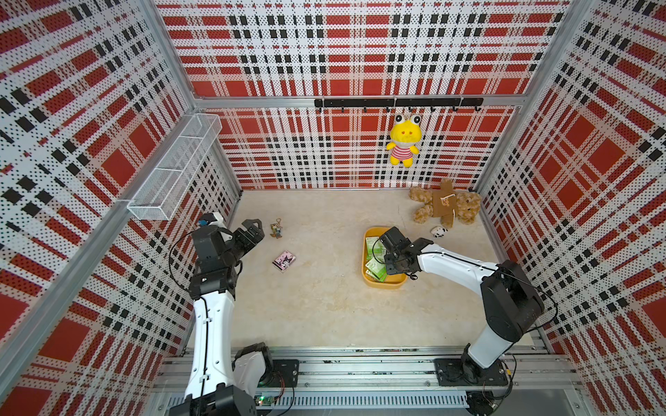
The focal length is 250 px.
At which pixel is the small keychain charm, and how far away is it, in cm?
(276, 232), 107.0 cm
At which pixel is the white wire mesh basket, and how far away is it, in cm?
(158, 196), 70.4 cm
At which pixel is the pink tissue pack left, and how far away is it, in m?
(285, 259), 0.972 m
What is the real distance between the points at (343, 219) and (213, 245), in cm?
64.1
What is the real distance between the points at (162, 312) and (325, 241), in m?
0.582
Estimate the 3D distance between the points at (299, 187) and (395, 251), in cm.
71.5
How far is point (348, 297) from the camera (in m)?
0.907
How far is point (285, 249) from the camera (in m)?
1.021
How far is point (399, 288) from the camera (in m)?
0.918
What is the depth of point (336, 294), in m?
0.914
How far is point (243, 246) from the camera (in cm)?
67.6
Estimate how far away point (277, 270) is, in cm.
96.5
